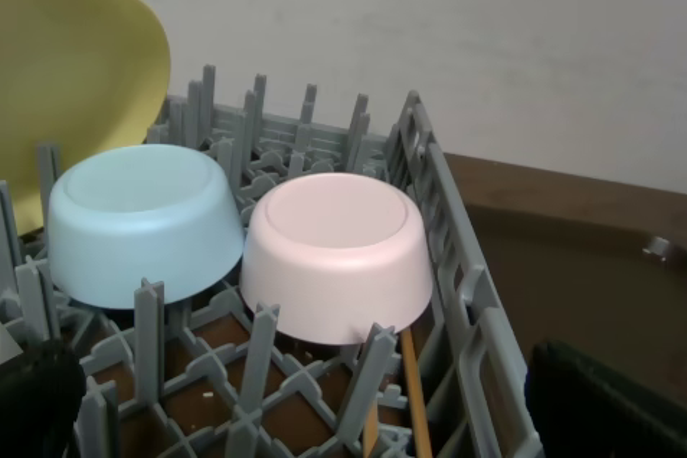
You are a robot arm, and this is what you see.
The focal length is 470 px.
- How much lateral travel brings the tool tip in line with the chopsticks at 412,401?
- About 6.5 centimeters right, I think.
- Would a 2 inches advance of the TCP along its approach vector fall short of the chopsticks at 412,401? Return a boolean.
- true
